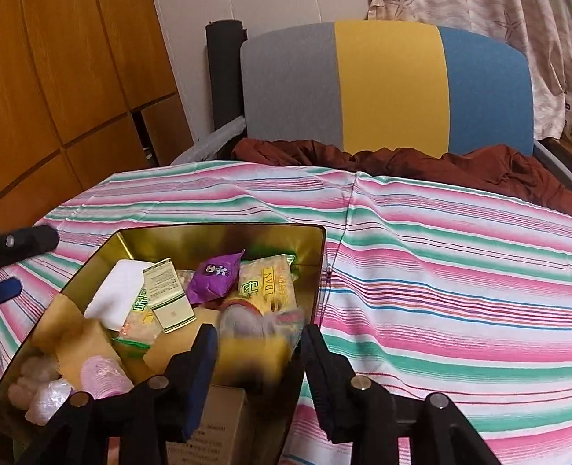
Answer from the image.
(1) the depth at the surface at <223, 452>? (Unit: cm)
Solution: 9.6
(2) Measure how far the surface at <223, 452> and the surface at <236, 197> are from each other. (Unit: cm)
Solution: 35.6
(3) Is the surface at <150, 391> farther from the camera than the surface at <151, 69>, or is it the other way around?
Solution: surface at <151, 69>
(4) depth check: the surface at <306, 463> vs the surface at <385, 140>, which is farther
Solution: surface at <385, 140>
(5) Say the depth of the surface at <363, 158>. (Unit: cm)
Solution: 47.6
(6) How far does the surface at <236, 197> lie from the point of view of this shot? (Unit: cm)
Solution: 41.0
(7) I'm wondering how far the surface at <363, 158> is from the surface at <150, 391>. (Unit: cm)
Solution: 48.9
